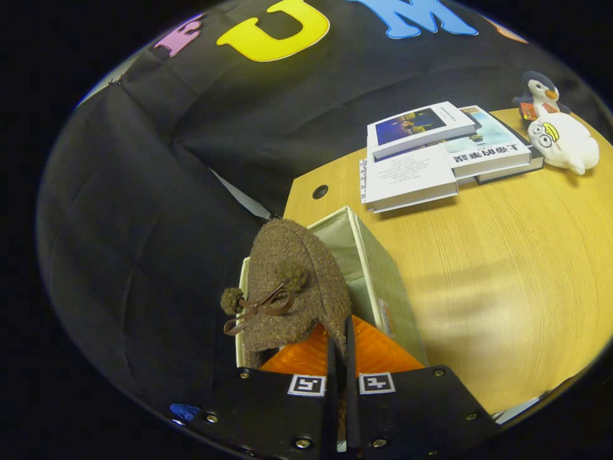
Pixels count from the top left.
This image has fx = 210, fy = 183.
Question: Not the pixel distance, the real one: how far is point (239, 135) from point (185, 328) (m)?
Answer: 0.812 metres

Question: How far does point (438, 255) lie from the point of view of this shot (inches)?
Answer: 11.2 inches

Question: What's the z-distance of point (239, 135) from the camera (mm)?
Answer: 693 millimetres

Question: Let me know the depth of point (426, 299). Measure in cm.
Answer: 26.2 centimetres

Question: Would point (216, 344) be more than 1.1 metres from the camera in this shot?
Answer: No

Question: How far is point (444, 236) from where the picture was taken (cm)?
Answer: 29.2 centimetres

